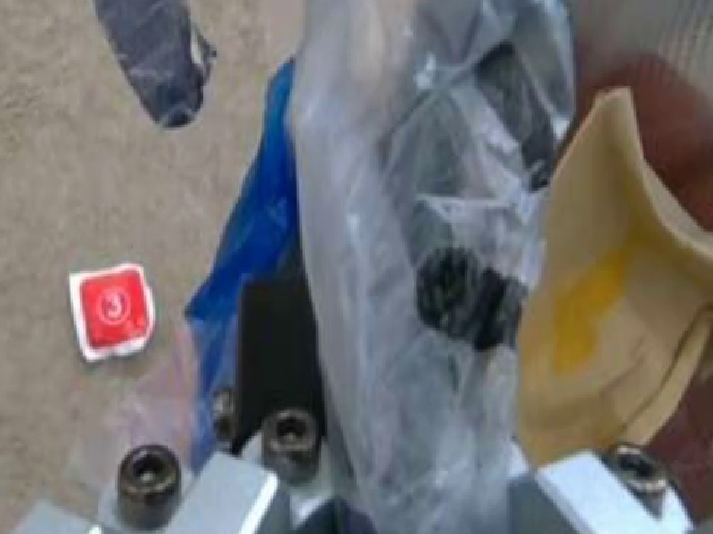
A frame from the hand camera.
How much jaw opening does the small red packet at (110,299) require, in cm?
~4.9 centimetres.
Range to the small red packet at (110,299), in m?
~0.441 metres.
